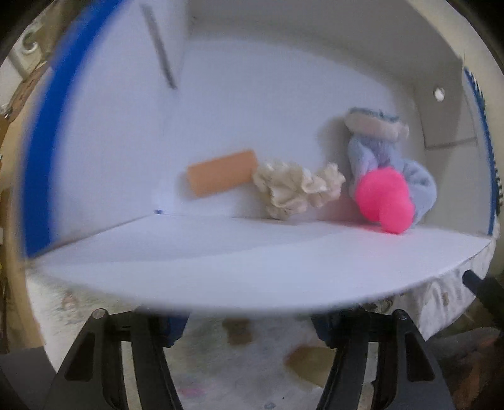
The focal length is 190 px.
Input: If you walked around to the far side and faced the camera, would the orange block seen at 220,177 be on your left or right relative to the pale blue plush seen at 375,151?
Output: Right.
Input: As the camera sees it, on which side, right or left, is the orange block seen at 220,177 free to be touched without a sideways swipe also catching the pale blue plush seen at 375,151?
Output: Left.
